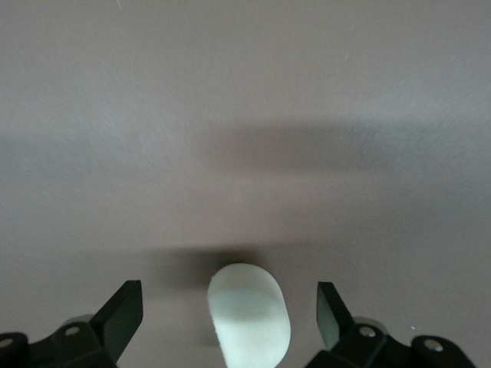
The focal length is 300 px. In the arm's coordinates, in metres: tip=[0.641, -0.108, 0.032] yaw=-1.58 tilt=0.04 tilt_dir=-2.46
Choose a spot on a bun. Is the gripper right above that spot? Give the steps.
Bun: pixel (249, 314)
Going straight down, the gripper lands at: (229, 289)
Gap right in the image ~ 0.011 m
Gap up in the image ~ -0.011 m
Image right, in the arm's axes = (cos(yaw), sin(yaw)) = (cos(-1.58), sin(-1.58)) = (-0.009, -1.000)
Image up, in the arm's axes = (-sin(yaw), cos(yaw)) = (1.000, -0.009)
Move = gap right * image right + gap up * image up = 0.011 * (-0.009, -1.000) + (-0.011) * (1.000, -0.009) = (-0.011, -0.011) m
Goal = tip + move = (0.641, -0.108) + (-0.011, -0.011) = (0.630, -0.119) m
Length of the move = sqrt((-0.011)**2 + (-0.011)**2) = 0.016 m
Lined up (within 0.02 m)? 0.016 < 0.02, so yes
